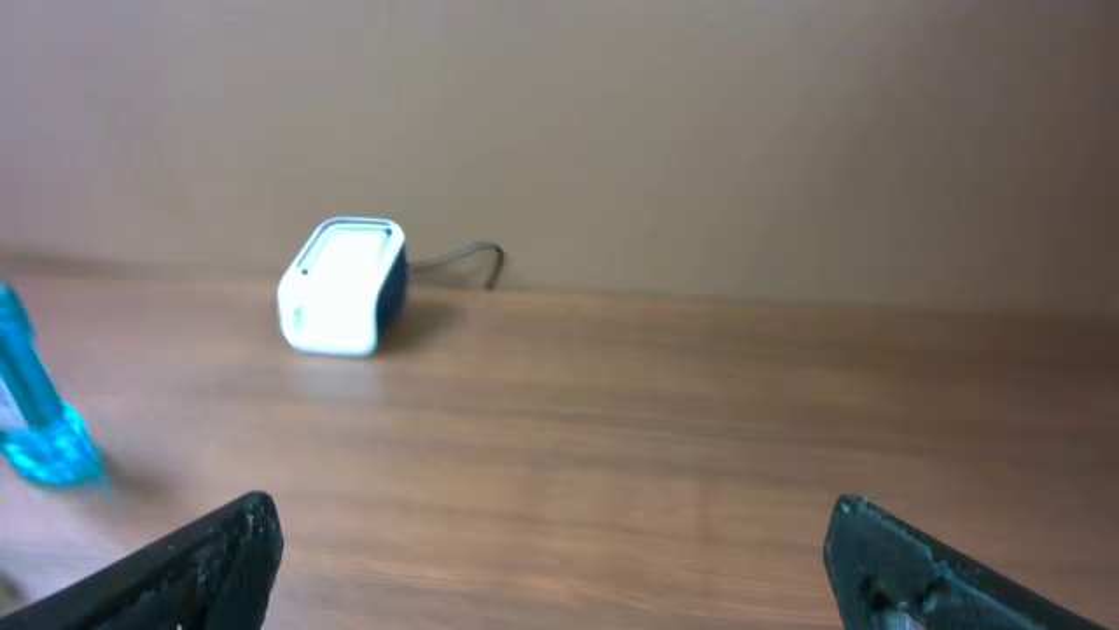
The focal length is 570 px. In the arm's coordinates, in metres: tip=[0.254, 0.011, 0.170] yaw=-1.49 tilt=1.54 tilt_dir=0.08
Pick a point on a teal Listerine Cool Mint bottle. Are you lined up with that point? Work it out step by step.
Teal Listerine Cool Mint bottle: at (48, 448)
Spot straight below the gripper: below the image
Offset right in the image ≈ -0.314 m
Offset up in the image ≈ 0.208 m
Image right, in the arm's axes = (cos(yaw), sin(yaw)) = (cos(-1.49), sin(-1.49)) = (0.081, -0.997)
Image up, in the arm's axes = (-sin(yaw), cos(yaw)) = (0.997, 0.081)
Move = offset right * image right + offset up * image up = -0.314 * (0.081, -0.997) + 0.208 * (0.997, 0.081) = (0.182, 0.330) m
New position = tip + move = (0.254, 0.011) + (0.182, 0.330) = (0.436, 0.341) m
Length of the move = sqrt(0.182^2 + 0.330^2) = 0.377 m
Lined up (within 0.02 m)? 0.377 >= 0.02, so no
